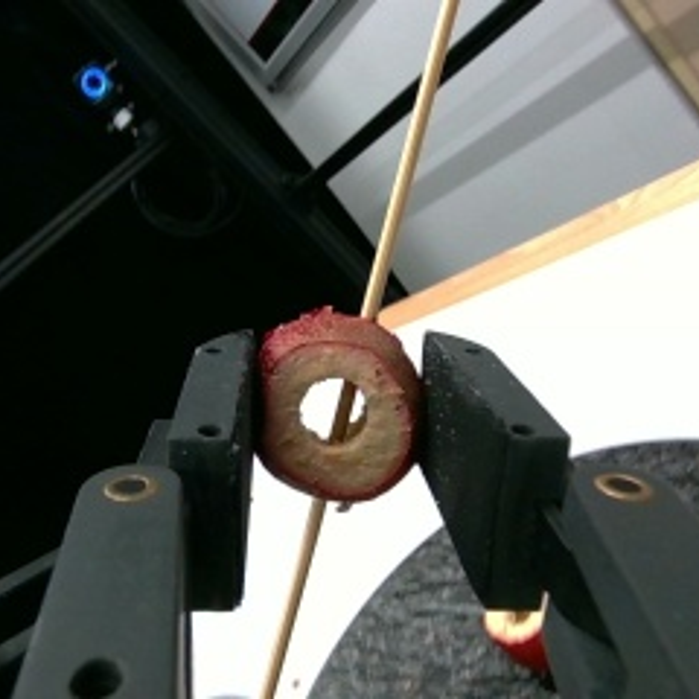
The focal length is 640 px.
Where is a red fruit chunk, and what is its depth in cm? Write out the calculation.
Pixel: (333, 345)
Endpoints: (263, 403), (417, 403)
Apparent size = 417 - 263 = 154 px
Actual size ≈ 2.6 cm
Depth = focal length · actual size / apparent size = 640 · 2.6 / 154 = 10.8 cm
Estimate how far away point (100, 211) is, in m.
1.431
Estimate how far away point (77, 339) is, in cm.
135.5
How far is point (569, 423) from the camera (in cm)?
28.1
